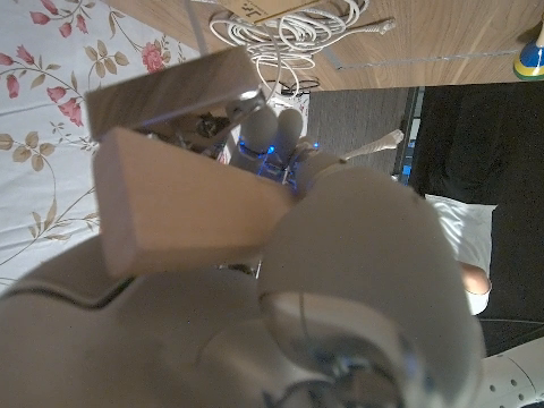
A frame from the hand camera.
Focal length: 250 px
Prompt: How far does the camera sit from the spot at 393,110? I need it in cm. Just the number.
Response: 183.0

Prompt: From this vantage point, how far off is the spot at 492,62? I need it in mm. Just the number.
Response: 559

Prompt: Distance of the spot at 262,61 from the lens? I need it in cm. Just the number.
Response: 58.2

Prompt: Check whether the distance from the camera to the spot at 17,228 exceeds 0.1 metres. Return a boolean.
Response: true

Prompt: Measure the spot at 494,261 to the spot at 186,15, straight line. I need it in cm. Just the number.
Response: 168.2

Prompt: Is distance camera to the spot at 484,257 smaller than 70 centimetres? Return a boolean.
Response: false

